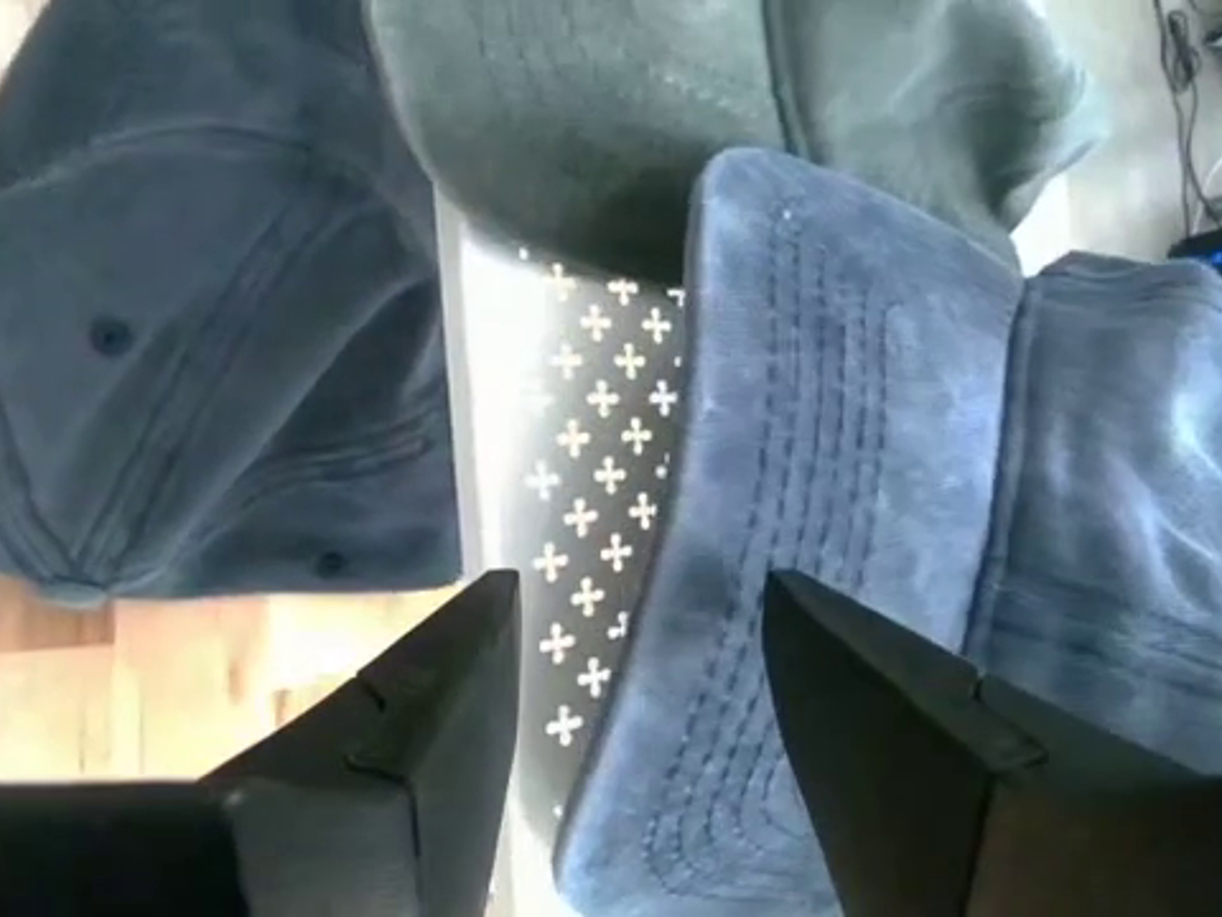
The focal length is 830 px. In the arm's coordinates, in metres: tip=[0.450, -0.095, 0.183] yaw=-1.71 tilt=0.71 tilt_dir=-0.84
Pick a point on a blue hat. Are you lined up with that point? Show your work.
Blue hat: pixel (981, 444)
Where the gripper would land if it went straight down: (648, 599)
Error right in the image ≈ 0.064 m
Error up in the image ≈ 0.026 m
Image right, in the arm's axes = (cos(yaw), sin(yaw)) = (cos(-1.71), sin(-1.71)) = (-0.139, -0.990)
Image up, in the arm's axes = (-sin(yaw), cos(yaw)) = (0.990, -0.139)
Move = error right × image right + error up × image up = 0.064 × (-0.139, -0.990) + 0.026 × (0.990, -0.139) = (0.017, -0.067) m
New position = tip + move = (0.450, -0.095) + (0.017, -0.067) = (0.467, -0.162) m
Length of the move = √(0.017² + (-0.067)²) = 0.069 m
Lined up (within 0.02 m)? 0.069 ≥ 0.02, so no
